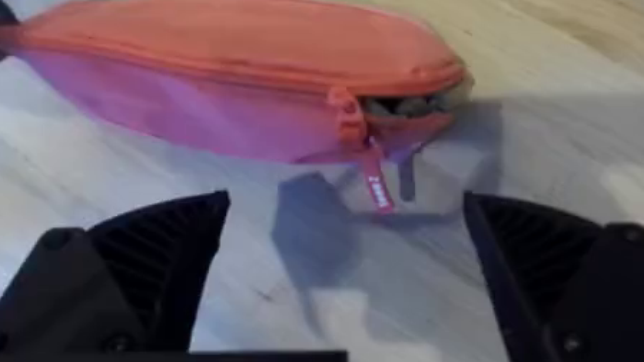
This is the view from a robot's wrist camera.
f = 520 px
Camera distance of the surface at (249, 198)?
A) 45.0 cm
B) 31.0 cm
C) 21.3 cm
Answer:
B)
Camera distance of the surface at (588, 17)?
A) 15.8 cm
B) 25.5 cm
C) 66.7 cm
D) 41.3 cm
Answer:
B)
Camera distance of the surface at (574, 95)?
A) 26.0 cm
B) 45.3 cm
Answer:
A)
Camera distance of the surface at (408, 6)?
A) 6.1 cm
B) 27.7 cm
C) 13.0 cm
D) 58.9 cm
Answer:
B)
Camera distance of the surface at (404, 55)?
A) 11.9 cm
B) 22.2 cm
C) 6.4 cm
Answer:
B)
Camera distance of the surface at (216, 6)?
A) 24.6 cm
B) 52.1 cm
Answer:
A)
